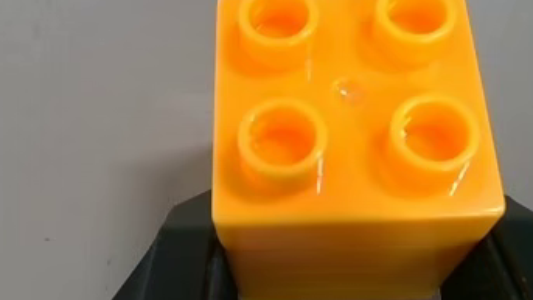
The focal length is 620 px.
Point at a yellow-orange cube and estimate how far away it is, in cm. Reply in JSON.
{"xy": [358, 187], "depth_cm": 7.2}
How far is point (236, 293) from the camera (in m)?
0.090
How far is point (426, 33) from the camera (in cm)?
7.7
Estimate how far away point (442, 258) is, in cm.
8.2
